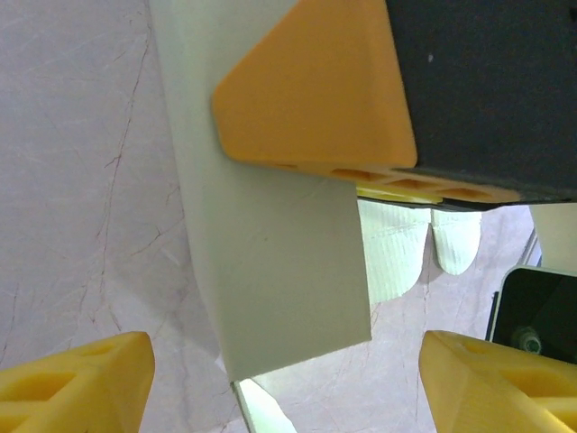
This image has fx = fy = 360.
In this picture, how far from the camera is point <453, 326>? Don't use digits.
Twenty-three centimetres.
In this picture, how far from the camera is point <424, 213>? Don't use digits.
Twenty-one centimetres.
In this picture, how far from the camera is point <321, 203>? Don't use digits.
Eight centimetres.
In this picture, how far from the camera is point <215, 154>? Don't use digits.
Eight centimetres.
